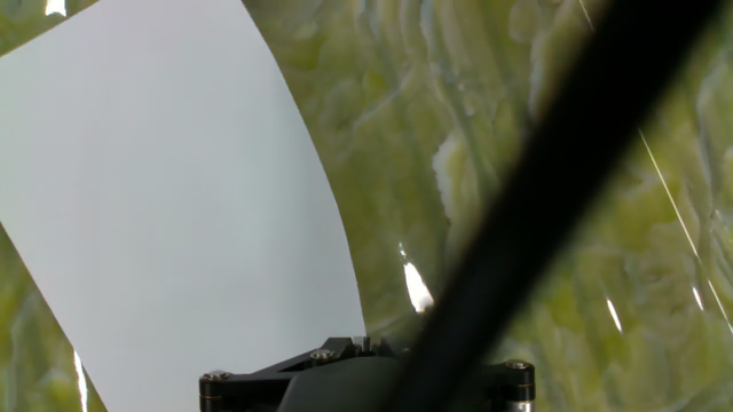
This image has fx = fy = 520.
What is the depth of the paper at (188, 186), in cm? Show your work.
Actual span ≈ 20.4 cm
Endpoints: (27, 262), (306, 132)
Apparent span = √((306 - 27)² + (262 - 132)²) = 308 px
Depth = focal length · actual span / apparent span = 520 · 20.4 / 308 = 34.4 cm
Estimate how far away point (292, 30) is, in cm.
35.7
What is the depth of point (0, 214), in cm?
34.4
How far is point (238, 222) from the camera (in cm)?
34.8
